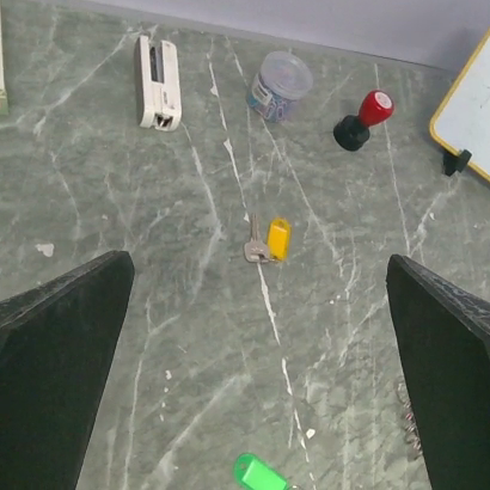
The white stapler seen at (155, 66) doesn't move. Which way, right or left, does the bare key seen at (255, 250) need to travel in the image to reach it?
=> left
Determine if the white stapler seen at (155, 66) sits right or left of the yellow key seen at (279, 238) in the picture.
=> left
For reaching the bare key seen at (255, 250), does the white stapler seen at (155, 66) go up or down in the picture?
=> down
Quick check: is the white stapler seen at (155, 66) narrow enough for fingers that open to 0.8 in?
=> No
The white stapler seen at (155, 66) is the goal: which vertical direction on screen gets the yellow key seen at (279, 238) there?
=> up
